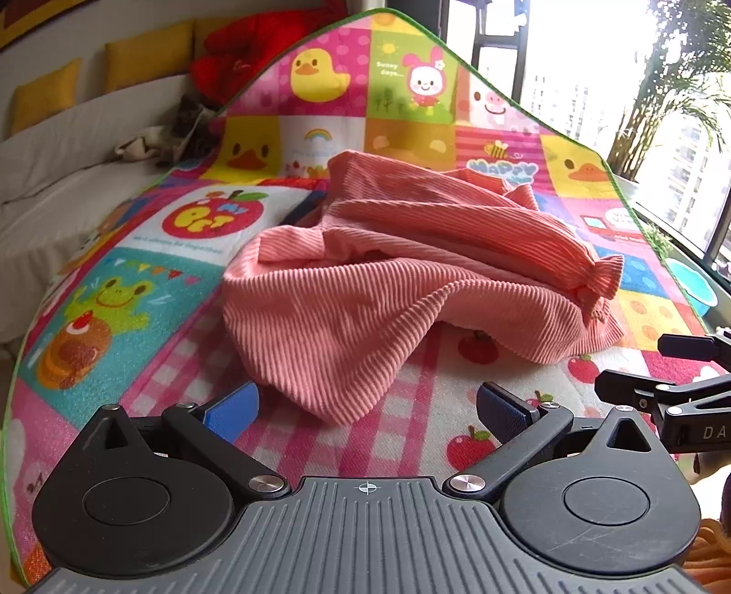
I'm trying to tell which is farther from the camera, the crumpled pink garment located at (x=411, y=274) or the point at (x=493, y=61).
The point at (x=493, y=61), by depth.

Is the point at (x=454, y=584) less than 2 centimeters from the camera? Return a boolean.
false

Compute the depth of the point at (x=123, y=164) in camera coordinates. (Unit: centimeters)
That's 83.1 centimeters.

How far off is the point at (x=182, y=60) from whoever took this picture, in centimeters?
Somewhere near 93.9 centimeters.

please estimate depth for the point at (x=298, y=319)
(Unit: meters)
Roughly 0.215 meters from the viewpoint.

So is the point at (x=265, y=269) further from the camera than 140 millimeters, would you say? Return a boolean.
true

